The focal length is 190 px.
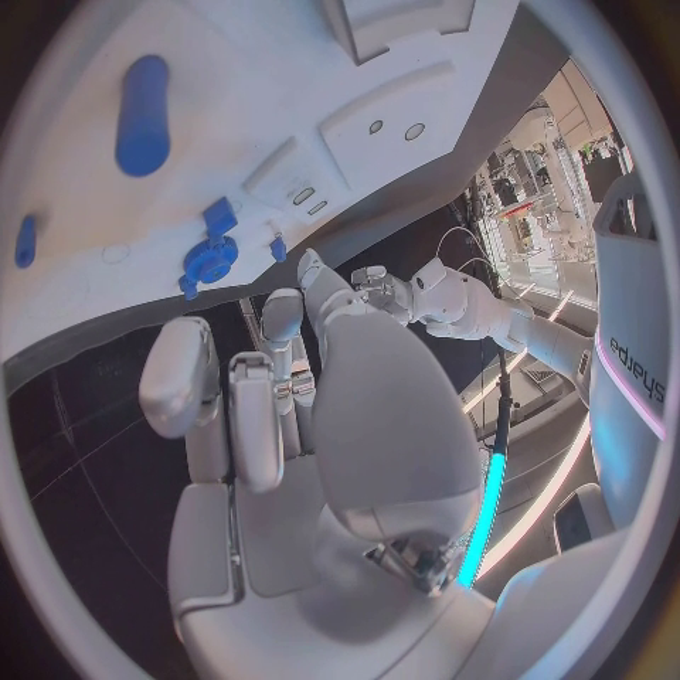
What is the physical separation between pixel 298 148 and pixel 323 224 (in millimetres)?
179

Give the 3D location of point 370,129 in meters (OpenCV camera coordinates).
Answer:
(0.029, -0.133, 0.114)

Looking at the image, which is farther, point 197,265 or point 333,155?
point 197,265

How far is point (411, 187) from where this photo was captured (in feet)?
0.94

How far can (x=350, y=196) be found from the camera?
8.71 inches

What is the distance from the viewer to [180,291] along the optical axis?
193 millimetres

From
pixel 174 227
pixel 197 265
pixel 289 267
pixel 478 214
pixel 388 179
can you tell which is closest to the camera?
pixel 174 227

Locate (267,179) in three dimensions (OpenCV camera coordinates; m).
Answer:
(-0.051, -0.098, 0.120)

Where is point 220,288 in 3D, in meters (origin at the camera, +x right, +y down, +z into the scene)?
(-0.186, -0.067, 0.275)

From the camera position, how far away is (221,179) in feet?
0.34

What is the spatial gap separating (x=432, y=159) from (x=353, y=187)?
0.437 ft

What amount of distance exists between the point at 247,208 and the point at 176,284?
116 mm

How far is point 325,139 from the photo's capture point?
0.11 m

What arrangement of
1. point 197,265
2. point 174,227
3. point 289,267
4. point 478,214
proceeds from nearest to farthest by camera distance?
point 174,227 < point 197,265 < point 289,267 < point 478,214

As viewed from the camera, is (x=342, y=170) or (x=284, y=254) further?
(x=284, y=254)

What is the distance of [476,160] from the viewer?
244 mm

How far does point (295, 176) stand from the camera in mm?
134

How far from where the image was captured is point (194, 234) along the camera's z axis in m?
0.13

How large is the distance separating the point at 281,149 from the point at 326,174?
2.37 inches

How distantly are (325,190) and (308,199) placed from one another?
20mm

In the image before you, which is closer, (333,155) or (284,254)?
(333,155)

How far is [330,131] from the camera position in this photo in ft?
0.34

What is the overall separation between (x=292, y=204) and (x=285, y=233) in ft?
0.24
